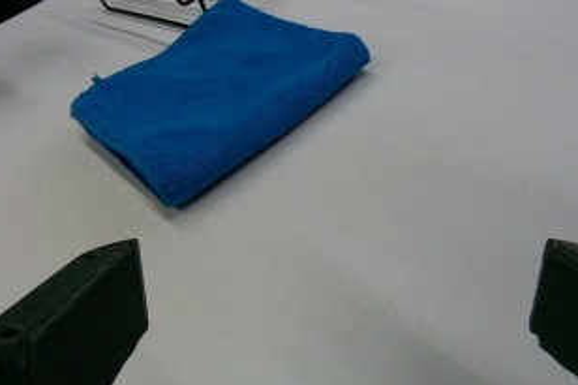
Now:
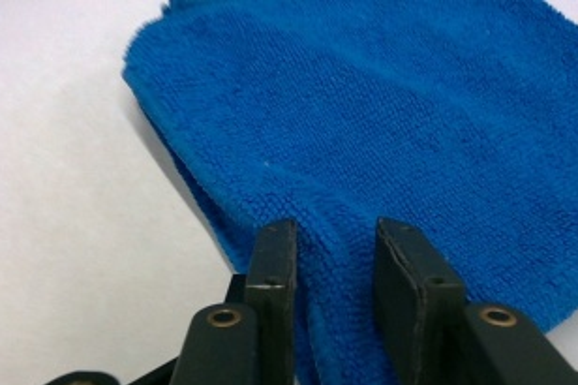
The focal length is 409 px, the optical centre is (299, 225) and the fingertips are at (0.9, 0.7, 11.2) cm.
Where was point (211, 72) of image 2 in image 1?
[112, 101]
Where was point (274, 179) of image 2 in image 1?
[142, 127]
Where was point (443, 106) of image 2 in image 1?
[220, 77]
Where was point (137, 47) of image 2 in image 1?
[76, 101]
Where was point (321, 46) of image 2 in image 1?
[164, 74]
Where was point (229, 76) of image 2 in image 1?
[120, 100]
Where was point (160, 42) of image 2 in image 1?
[88, 96]
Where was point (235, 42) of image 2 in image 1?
[122, 86]
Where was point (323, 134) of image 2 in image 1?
[165, 107]
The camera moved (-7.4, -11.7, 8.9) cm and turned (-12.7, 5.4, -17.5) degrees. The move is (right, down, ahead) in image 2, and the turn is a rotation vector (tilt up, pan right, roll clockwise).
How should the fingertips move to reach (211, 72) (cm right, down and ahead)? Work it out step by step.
In image 1: (112, 101)
Lens distortion: small
Without the rotation = (112, 101) rotated by (12.7, -5.4, 17.5) degrees = (108, -84)
Parallax in y = -84 - 72 = -156 px
Pixels from centre = -84 - 225 = -309 px
Depth = (focal length * move down - pixels from centre * move ahead) / parallax = (409 * (-11.7) - (-309) * 8.9) / (-156) = (-4785.3 - (-2750.1)) / (-156) = -2035.2 / (-156) = 13.0 cm
Right of the camera = (x - centre x) * depth / focal length = (211 - 299) * 13.0 / 409 = -2.8 cm
Down from the camera = (y - centre y) * depth / focal length = (72 - 225) * 13.0 / 409 = -4.9 cm
From the fingertips = (right, down, depth) - fingertips = (-2.8, -4.9, 13.0) - (0.9, 0.7, 11.2) = (-3.7, -5.6, 1.8) cm
Between the fingers? no
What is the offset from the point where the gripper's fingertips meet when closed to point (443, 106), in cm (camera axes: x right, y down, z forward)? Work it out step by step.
In image 1: (220, 77)
Lens distortion: small
Without the rotation = (220, 77) rotated by (12.7, -5.4, 17.5) degrees = (238, -66)
Parallax in x = 238 - 443 = -205 px
Pixels from centre = 238 - 299 = -61 px
Depth = (focal length * move right - pixels from centre * move ahead) / parallax = (409 * (-7.4) - (-61) * 8.9) / (-205) = (-3026.6 - (-542.9)) / (-205) = -2483.7 / (-205) = 12.1 cm
Right of the camera = (x - centre x) * depth / focal length = (443 - 299) * 12.1 / 409 = 4.3 cm
Down from the camera = (y - centre y) * depth / focal length = (106 - 225) * 12.1 / 409 = -3.5 cm
From the fingertips = (right, down, depth) - fingertips = (4.3, -3.5, 12.1) - (0.9, 0.7, 11.2) = (3.4, -4.2, 0.9) cm
Between the fingers? no
